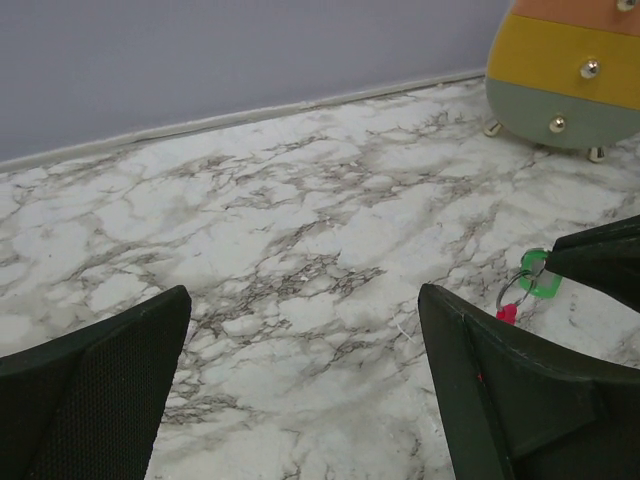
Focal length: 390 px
1. Depth of the green key at pixel x=541, y=276 from the viewer, in centimetres? Roughly is fine. Leave out the unit.
22
2. Which is nearer to us in this shot, the surface at x=6, y=365 or the surface at x=321, y=415?
surface at x=6, y=365
3. How far away does the surface at x=194, y=404 sit from the point where this was shot, in centimetres? Roughly is fine. Leave out the unit.
35
4. Estimate depth: the surface at x=413, y=241. (in centimetres) Roughly is fine. Leave out the unit.
47
5. camera to the surface at x=386, y=75 distance pls
(in centimetres) Roughly is fine. Leave out the unit.
69
